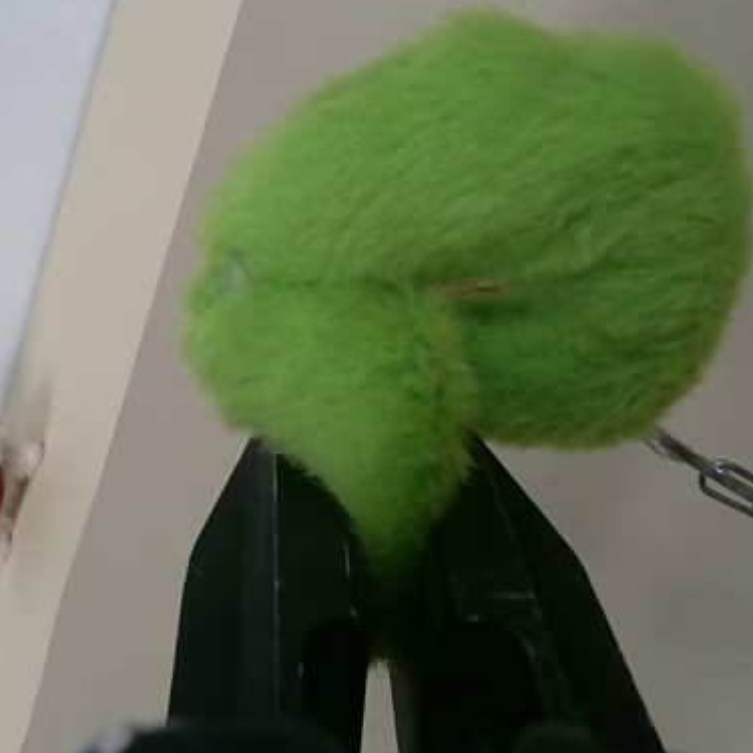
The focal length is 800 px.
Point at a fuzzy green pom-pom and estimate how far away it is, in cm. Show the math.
Location: (474, 270)
Edges: (226, 420), (734, 107)
Apparent size = sqrt((734 - 226)^2 + (420 - 107)^2) = 597 px
Real size ≈ 5.5 cm
Depth = focal length * real size / apparent size = 800 * 5.5 / 597 = 7.4 cm
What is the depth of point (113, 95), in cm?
49.2
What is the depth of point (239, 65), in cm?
34.8
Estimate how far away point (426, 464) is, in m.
0.066
